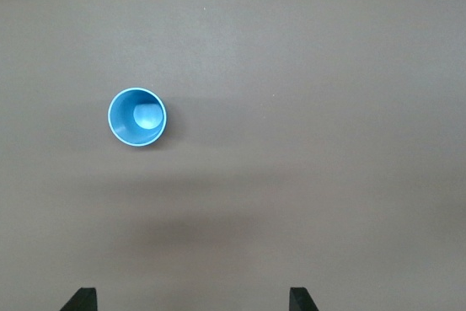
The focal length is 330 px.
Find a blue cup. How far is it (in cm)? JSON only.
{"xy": [136, 113], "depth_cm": 53.8}
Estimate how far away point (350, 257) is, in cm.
61.3
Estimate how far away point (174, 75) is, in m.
0.526
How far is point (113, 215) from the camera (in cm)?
57.4
